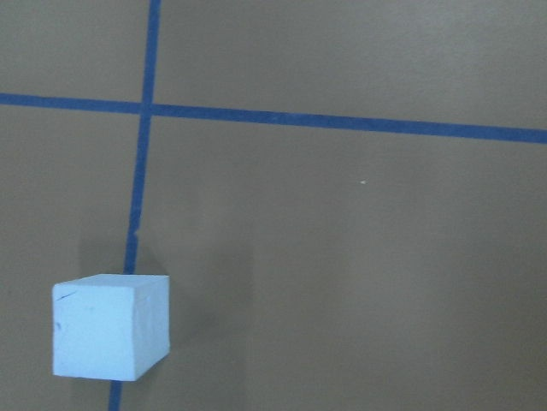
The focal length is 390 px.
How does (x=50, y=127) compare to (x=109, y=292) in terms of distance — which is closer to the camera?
(x=109, y=292)

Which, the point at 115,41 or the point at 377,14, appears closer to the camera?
the point at 377,14

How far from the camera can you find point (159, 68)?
0.326 meters

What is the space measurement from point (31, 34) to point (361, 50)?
0.285 meters

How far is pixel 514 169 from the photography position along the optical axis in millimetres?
285

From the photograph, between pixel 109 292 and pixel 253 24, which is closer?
pixel 109 292

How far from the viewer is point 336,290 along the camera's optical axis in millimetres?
300

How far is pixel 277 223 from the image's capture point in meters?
0.308

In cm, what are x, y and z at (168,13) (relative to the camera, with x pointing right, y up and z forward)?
(-8.7, 15.8, 32.7)

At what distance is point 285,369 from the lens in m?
0.302

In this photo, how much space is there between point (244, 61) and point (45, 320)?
10.68 inches

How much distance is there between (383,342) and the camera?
0.961ft

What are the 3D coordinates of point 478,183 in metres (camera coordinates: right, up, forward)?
(0.150, 0.015, 0.288)

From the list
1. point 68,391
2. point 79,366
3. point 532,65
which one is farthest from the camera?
point 68,391

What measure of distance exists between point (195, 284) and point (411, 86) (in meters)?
0.227

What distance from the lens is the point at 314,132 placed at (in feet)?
1.006

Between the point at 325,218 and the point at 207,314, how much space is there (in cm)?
12.0

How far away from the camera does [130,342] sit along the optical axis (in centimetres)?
25.5

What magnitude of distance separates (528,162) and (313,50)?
179 millimetres

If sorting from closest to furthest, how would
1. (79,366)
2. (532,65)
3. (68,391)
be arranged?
(79,366) < (532,65) < (68,391)

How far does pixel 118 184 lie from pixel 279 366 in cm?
19.5

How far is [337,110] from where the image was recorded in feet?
1.001

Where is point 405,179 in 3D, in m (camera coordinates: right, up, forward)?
(0.099, 0.018, 0.296)
